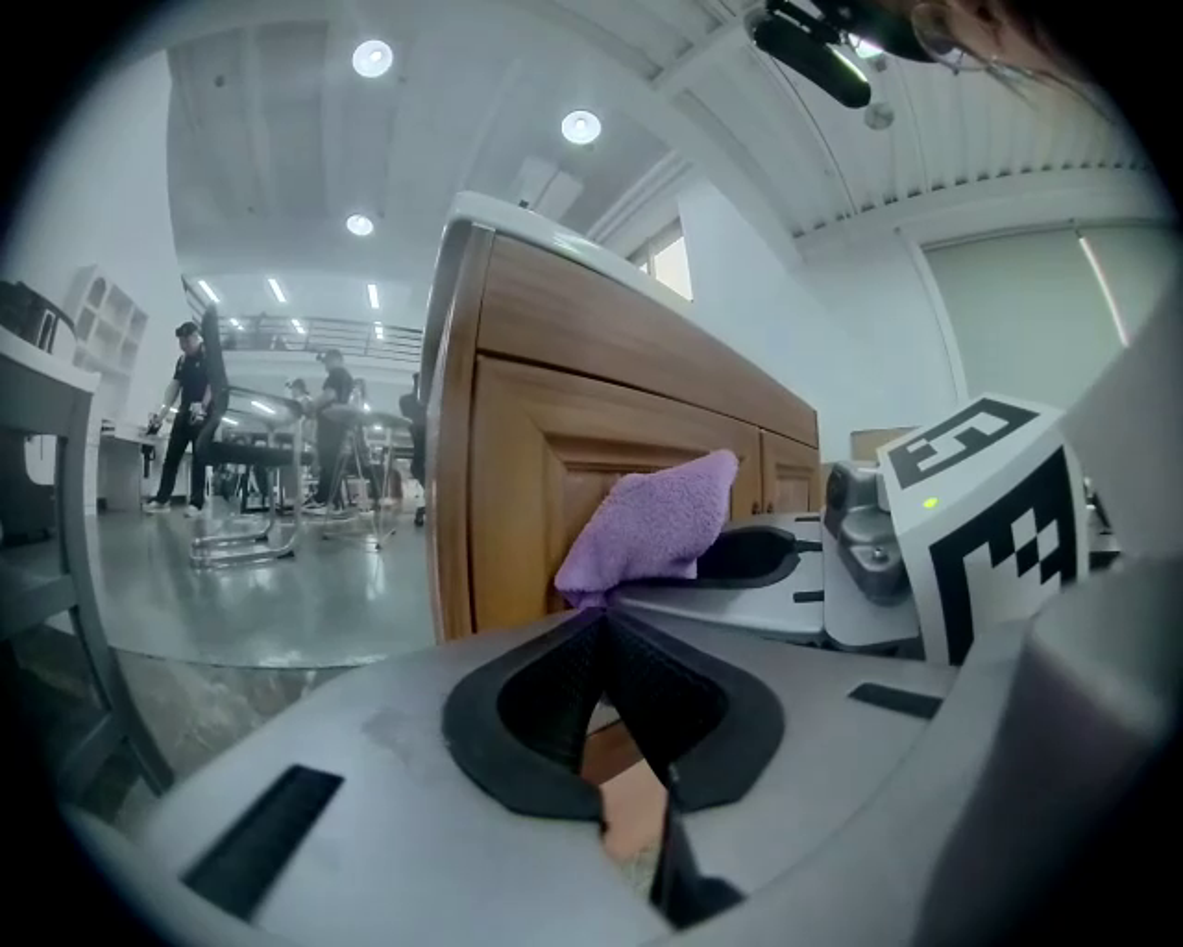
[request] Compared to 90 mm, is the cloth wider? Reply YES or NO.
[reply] NO
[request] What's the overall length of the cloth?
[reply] 77 mm
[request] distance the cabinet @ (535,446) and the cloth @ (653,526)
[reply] 65 mm
